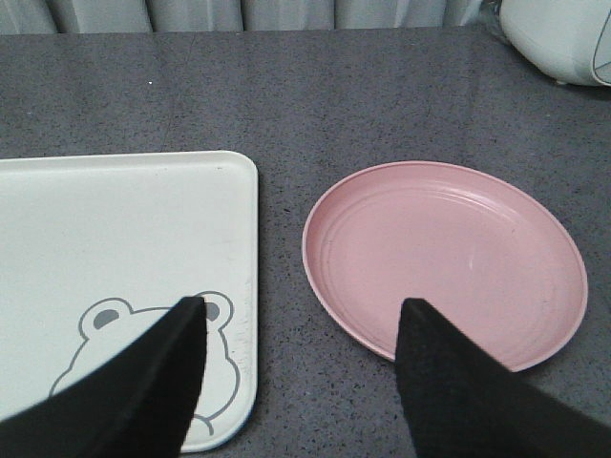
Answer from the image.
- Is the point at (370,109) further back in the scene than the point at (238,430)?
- Yes.
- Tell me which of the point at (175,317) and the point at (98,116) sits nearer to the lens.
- The point at (175,317).
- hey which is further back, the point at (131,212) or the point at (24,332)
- The point at (131,212).
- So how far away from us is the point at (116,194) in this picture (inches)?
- 16.5 inches.
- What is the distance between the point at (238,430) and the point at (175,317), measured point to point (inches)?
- 8.2 inches.
